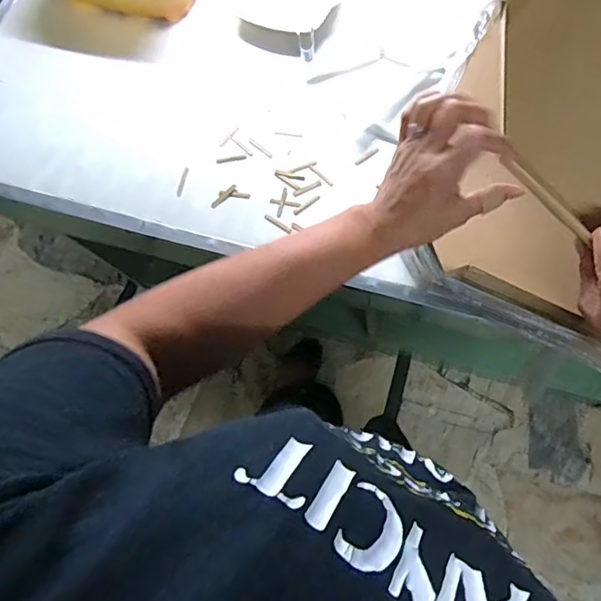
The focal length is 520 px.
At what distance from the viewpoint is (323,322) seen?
1313 millimetres

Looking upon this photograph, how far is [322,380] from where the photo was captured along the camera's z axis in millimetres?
1336

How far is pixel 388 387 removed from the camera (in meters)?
1.312

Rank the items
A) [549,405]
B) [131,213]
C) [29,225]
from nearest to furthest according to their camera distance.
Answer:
[131,213], [549,405], [29,225]

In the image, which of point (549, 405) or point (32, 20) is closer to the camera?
point (32, 20)

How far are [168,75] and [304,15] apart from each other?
0.227m

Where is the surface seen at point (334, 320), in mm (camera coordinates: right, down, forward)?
(96, 45, 1311)

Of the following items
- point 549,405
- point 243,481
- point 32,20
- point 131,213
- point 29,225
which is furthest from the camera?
point 29,225

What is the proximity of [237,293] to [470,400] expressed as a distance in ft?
3.296

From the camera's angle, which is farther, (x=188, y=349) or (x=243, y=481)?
(x=188, y=349)

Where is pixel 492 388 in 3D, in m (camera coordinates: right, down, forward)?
(0.477, 0.215, 1.257)

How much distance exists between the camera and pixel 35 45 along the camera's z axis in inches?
30.92

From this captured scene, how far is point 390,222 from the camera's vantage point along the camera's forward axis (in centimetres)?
40.0

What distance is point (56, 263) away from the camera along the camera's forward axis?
61.01 inches

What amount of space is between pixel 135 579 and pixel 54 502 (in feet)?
0.143

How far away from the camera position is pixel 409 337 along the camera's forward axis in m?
1.298

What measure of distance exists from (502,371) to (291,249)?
1011 millimetres

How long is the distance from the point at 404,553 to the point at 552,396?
111.2 cm

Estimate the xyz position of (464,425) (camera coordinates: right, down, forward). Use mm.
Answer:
(402, 298, 1255)

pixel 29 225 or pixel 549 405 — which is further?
pixel 29 225

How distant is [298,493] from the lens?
0.248m

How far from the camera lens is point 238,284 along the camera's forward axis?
0.397 meters

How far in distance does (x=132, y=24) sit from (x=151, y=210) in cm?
29.7
